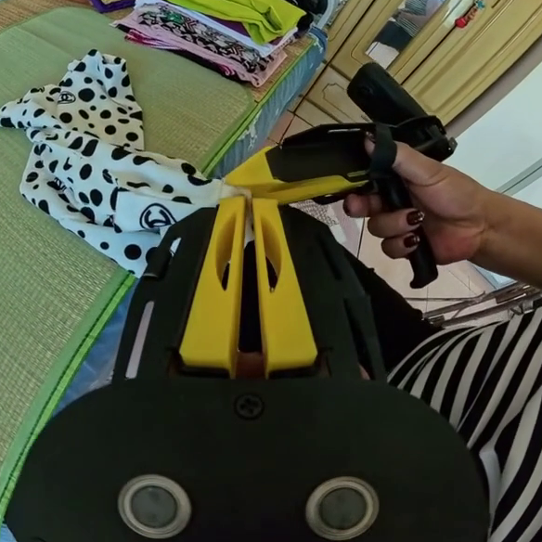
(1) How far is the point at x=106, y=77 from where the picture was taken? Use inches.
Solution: Approximately 14.9in.
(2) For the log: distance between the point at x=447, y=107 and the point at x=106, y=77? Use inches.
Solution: The distance is about 74.0in.
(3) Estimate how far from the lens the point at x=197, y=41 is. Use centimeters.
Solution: I'd say 53.2cm.
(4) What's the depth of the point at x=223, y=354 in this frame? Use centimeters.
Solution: Depth: 6.9cm.
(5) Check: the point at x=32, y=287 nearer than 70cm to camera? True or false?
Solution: True
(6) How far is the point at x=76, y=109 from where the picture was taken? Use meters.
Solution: It's 0.367m away.
